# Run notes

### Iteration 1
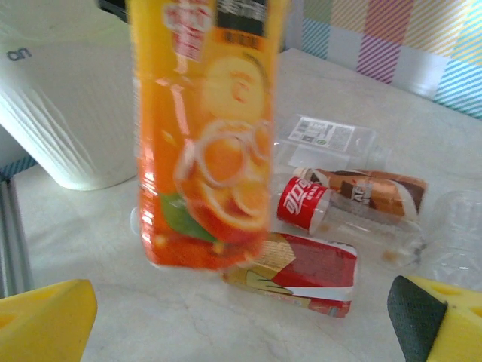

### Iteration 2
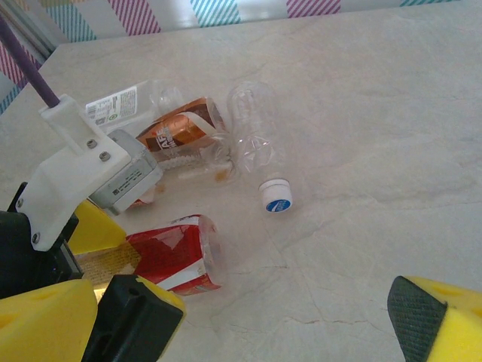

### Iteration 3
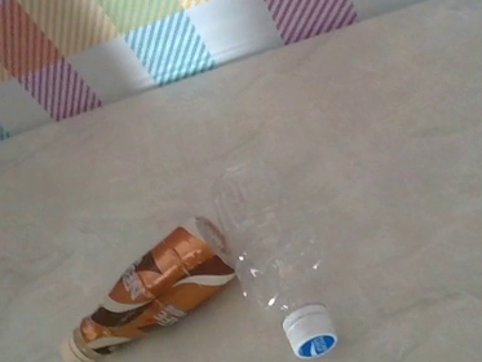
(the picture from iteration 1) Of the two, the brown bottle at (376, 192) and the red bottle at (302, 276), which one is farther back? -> The brown bottle is farther.
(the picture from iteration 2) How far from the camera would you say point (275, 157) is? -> Depth: 29.8 centimetres.
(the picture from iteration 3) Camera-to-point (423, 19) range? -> Maybe 51.6 centimetres.
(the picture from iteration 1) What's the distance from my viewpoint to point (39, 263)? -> It's 40.6 centimetres away.
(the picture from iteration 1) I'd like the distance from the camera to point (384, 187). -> Approximately 34.8 centimetres.
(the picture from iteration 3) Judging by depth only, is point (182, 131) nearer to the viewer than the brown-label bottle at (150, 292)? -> No.
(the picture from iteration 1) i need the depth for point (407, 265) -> Its depth is about 32.4 centimetres.
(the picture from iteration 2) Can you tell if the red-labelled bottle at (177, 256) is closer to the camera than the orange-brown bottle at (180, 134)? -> Yes.
